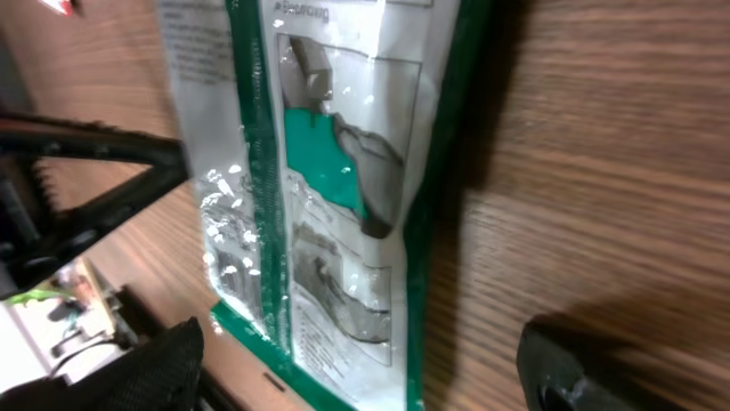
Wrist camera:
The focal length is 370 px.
Judging by depth only, is the point at (640, 256) nearer to the viewer than the point at (105, 155)?
(A) Yes
(B) No
(A)
Let me know whether the point at (439, 111) is farther from the camera than 10 cm.
(A) No
(B) Yes
(A)
i need the depth for the point at (522, 324)
(A) 2.5 cm
(B) 9.5 cm
(C) 3.9 cm
(D) 6.1 cm
(B)
closer one? the point at (155, 178) / the point at (548, 242)
(A) the point at (155, 178)
(B) the point at (548, 242)
(B)
Tell me the distance from the camera to the point at (299, 155).
(A) 10.2 cm
(B) 6.8 cm
(A)
